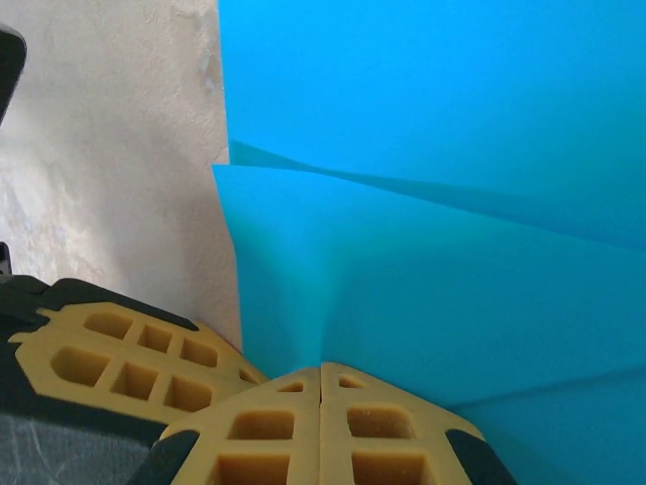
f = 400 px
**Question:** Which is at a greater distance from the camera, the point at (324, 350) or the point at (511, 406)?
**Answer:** point at (324, 350)

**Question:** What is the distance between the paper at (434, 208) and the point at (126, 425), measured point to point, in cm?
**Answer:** 6.8

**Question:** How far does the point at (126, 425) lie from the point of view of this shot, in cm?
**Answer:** 7.4

